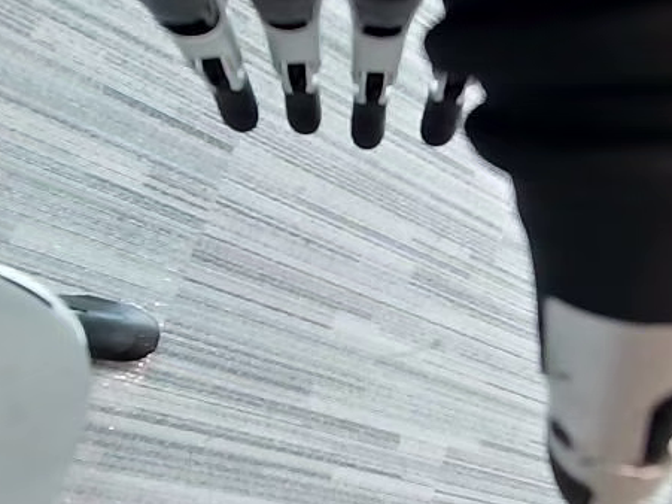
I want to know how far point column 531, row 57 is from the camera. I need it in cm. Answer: 6.1 cm
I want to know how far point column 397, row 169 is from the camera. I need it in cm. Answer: 72.7 cm
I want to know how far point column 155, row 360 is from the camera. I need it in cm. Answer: 57.8 cm
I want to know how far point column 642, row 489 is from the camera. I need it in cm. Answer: 8.8 cm
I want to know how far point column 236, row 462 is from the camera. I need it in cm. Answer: 60.5 cm
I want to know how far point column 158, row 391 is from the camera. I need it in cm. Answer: 57.7 cm
